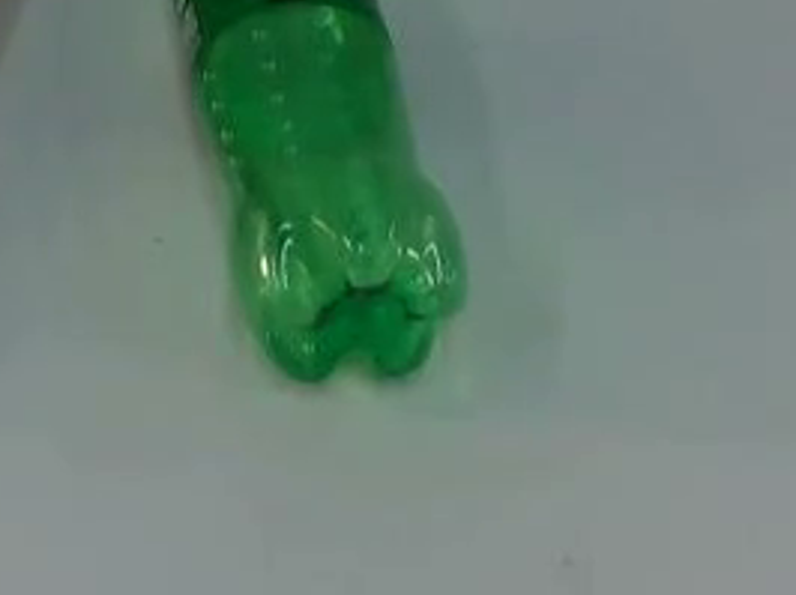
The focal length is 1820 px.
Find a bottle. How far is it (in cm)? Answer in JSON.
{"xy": [348, 255], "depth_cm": 46.9}
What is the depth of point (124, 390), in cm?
50.1
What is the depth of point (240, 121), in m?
0.504
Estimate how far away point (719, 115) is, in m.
0.562
